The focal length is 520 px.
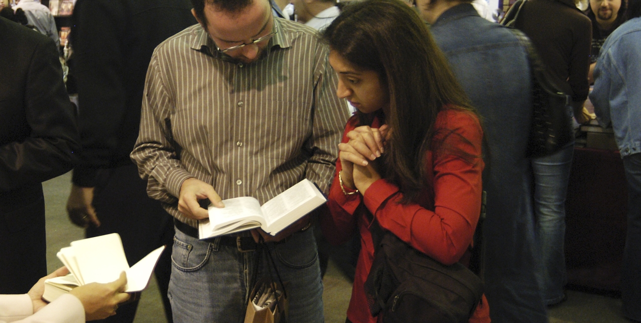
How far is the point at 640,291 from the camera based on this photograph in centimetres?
293

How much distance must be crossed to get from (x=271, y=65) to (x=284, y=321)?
755 millimetres

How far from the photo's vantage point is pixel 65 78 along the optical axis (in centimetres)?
494

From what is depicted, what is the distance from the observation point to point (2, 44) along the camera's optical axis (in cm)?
186

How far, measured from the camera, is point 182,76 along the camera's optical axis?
1.58 m

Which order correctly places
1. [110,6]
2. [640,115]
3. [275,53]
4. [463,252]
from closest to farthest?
[463,252], [275,53], [110,6], [640,115]

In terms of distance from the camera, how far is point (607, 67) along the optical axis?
9.38 feet

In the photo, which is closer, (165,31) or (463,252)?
(463,252)

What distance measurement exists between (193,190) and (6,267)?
98 centimetres

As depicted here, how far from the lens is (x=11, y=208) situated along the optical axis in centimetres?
192

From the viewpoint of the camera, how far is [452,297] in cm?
121

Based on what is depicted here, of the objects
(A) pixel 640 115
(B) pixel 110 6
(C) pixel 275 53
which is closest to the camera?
(C) pixel 275 53

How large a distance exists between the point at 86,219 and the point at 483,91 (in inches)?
63.6

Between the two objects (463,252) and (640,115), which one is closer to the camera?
(463,252)

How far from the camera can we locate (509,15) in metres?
2.82

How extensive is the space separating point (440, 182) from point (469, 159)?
92 mm

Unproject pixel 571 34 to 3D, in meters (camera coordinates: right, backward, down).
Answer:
(1.40, -2.90, -0.71)

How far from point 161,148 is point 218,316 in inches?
21.8

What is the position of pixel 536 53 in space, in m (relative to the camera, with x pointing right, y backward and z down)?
(0.74, -1.78, -0.37)

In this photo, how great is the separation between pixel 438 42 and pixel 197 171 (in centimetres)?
91

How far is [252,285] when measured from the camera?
1.54 metres

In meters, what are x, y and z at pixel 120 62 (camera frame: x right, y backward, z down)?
(-0.80, -2.09, -0.40)

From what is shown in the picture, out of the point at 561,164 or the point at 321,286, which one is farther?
the point at 561,164
